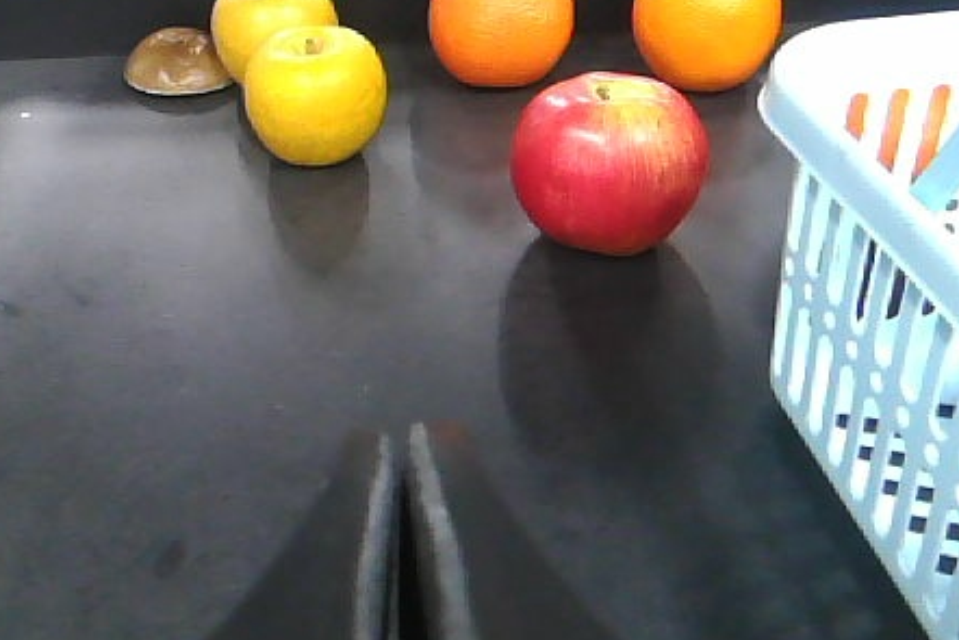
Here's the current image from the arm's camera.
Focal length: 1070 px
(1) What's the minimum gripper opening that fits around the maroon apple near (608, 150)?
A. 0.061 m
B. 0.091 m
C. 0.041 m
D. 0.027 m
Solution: B.
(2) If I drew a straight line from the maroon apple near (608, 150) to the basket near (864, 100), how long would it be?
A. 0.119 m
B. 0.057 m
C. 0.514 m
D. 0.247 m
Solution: A.
